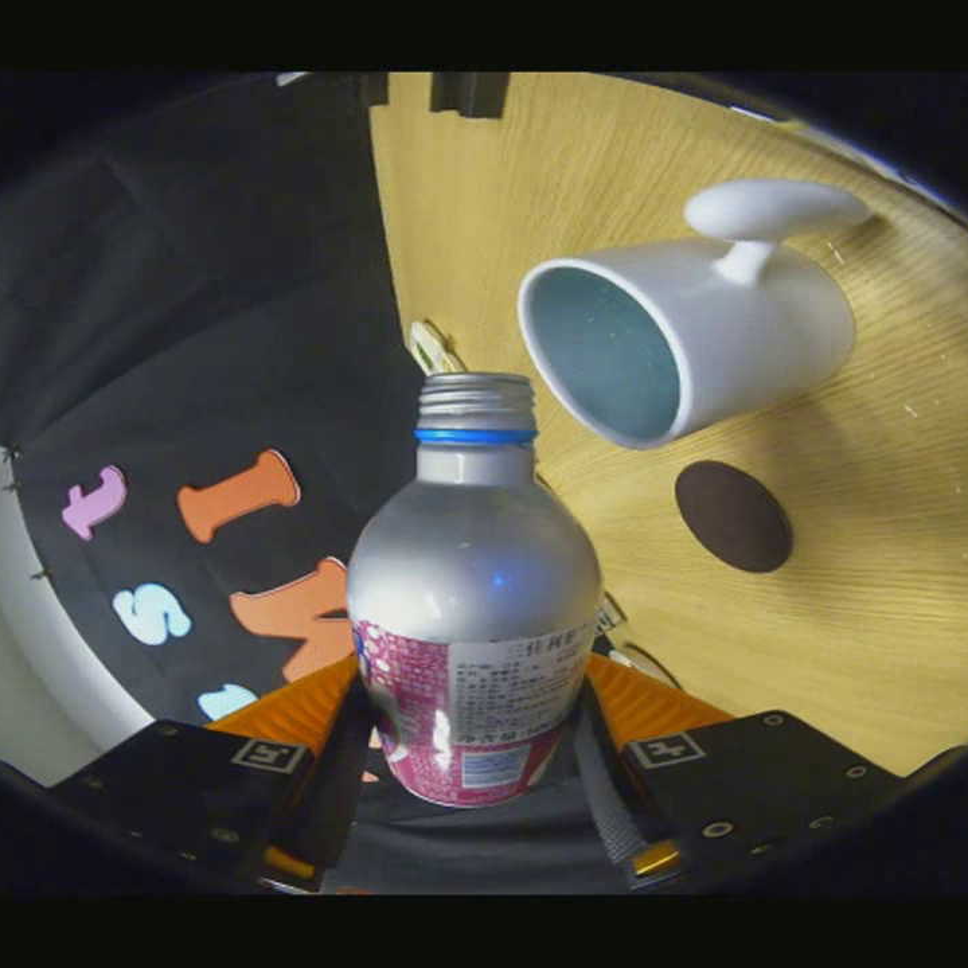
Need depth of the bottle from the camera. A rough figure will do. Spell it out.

nine centimetres

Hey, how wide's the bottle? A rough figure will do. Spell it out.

six centimetres

